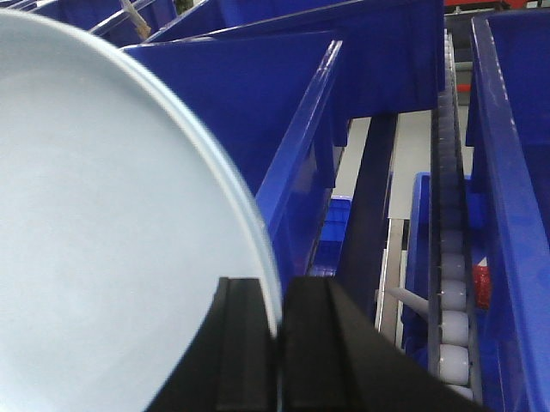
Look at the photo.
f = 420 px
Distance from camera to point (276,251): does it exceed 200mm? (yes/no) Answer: yes
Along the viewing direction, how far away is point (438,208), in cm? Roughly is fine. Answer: 52cm
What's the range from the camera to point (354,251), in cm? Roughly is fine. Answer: 44cm
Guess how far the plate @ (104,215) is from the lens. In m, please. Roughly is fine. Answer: 0.14m
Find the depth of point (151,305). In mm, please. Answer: 143mm
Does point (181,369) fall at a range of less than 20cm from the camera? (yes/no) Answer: yes
